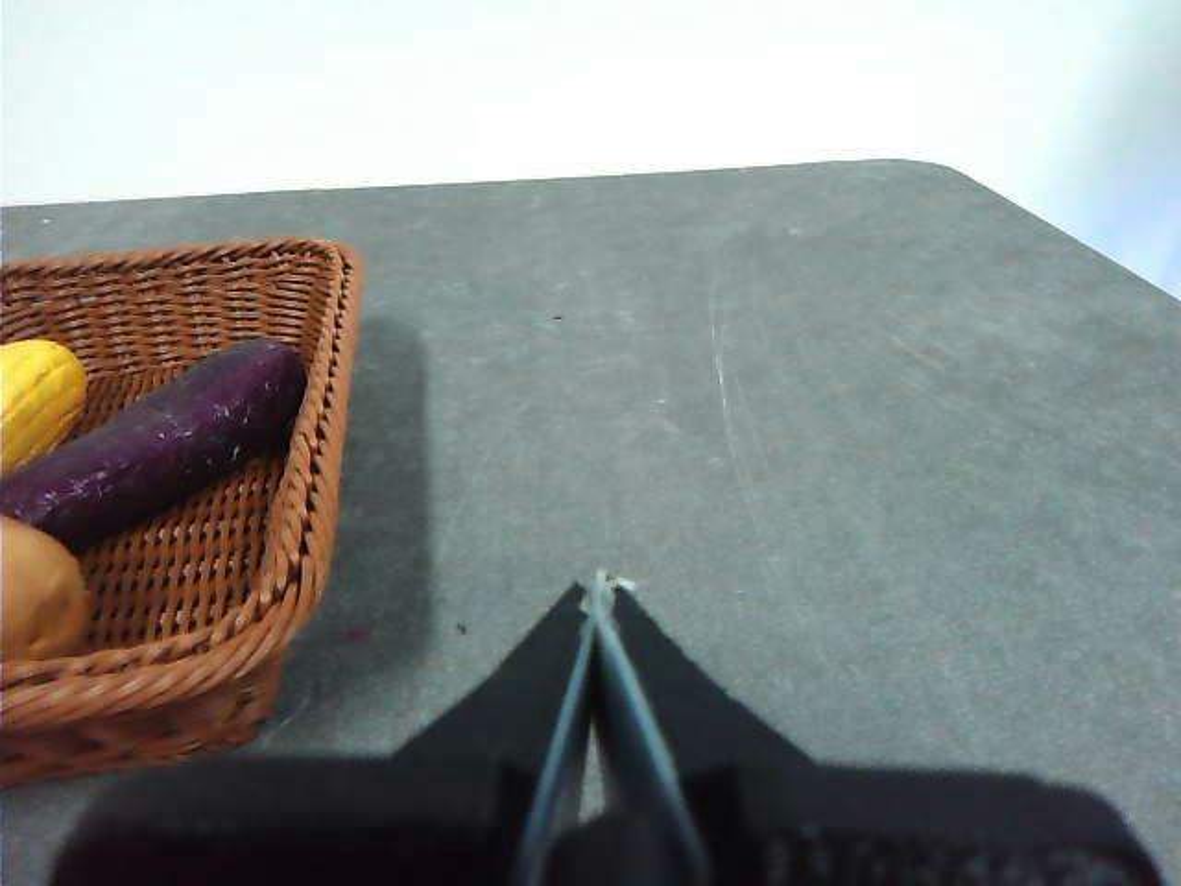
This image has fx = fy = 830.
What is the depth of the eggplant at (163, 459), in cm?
31.0
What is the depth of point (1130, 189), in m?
0.806
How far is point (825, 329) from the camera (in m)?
0.474
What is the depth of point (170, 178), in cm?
66.6
